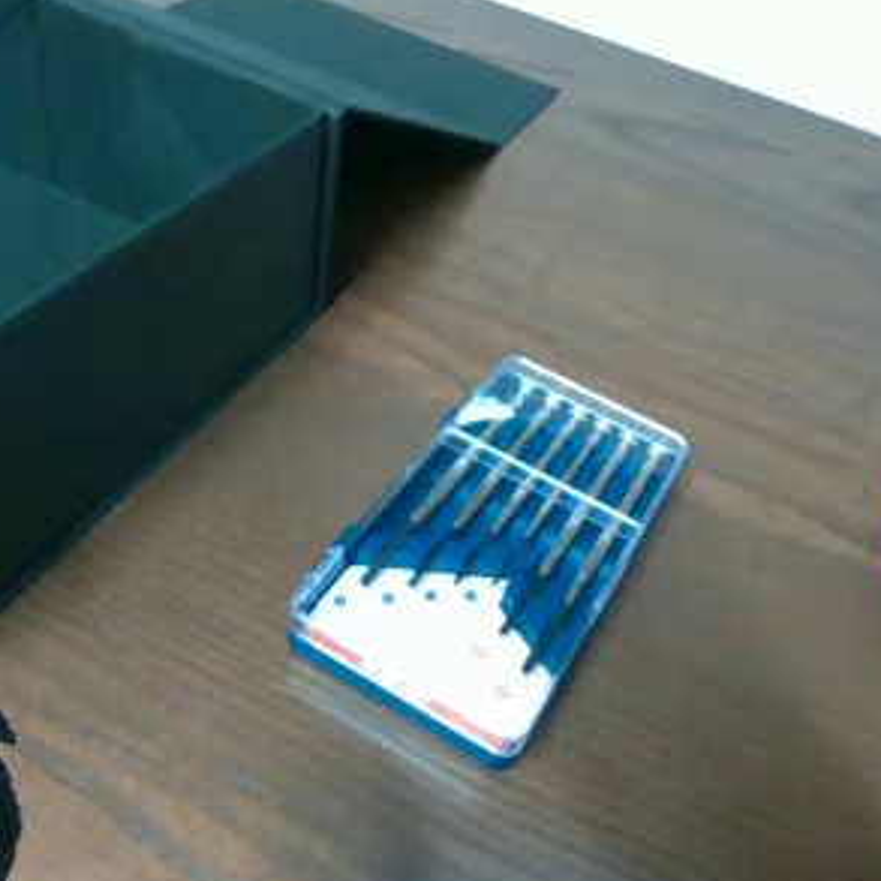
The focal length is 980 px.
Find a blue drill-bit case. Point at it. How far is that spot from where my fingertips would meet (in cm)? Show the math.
Where the fingertips would meet: at (467, 811), depth ≈ 9.5 cm
Blue drill-bit case: at (455, 593), depth ≈ 27.4 cm
Ahead = object depth - fingertip depth = 27.4 - 9.5 = 17.9 cm
Right of the fingertips ≈ -0.4 cm
Down from the fingertips ≈ 0.5 cm
Distance = √(ahead² + right² + down²) = √(17.9² + (-0.4)² + 0.5²) = 17.9 cm
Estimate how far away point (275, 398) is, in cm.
32.1
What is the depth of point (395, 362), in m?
0.34
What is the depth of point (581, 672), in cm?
26.8
